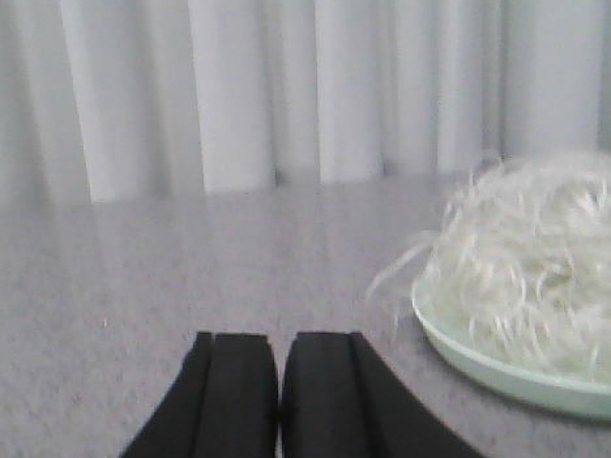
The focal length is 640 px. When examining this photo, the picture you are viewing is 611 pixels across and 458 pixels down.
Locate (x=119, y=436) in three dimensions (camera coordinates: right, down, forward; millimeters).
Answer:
(-85, 95, 290)

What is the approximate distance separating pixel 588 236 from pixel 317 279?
18.9cm

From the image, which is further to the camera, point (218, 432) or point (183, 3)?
point (183, 3)

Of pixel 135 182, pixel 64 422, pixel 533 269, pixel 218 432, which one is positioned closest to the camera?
pixel 218 432

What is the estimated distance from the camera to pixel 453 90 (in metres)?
0.69

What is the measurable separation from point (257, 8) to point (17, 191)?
1.129 feet

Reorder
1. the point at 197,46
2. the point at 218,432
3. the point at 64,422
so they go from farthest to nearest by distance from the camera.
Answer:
the point at 197,46, the point at 64,422, the point at 218,432

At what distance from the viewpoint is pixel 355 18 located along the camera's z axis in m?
0.67

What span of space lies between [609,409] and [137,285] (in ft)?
1.04

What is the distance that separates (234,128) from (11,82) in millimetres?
256

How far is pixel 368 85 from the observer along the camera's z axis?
2.285 ft

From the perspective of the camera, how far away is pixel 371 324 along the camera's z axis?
38.1 centimetres

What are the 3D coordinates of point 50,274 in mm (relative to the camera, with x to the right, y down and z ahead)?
(-201, 36, 499)

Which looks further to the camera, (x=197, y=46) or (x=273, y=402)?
(x=197, y=46)

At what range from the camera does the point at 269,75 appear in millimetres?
707

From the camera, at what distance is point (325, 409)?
0.09 metres

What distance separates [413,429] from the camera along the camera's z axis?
0.270 ft

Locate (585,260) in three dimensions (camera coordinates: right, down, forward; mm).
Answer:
(131, 15, 306)

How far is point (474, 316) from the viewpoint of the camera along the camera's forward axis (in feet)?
1.08

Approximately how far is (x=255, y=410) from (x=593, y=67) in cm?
70.3

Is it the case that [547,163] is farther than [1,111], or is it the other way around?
[1,111]

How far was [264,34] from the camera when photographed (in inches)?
27.16

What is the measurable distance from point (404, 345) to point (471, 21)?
0.44 metres
